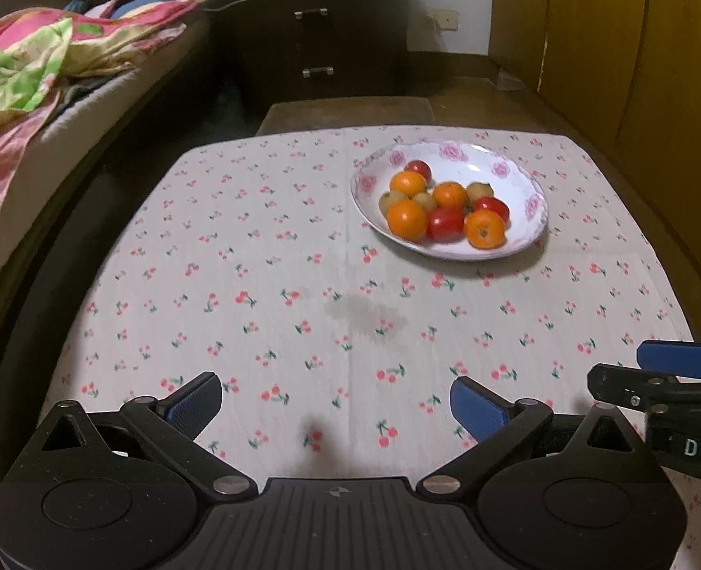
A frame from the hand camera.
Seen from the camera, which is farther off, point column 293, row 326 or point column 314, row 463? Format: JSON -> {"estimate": "point column 293, row 326"}
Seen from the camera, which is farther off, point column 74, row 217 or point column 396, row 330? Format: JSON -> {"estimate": "point column 74, row 217"}
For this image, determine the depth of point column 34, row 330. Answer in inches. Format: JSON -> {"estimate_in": 9}
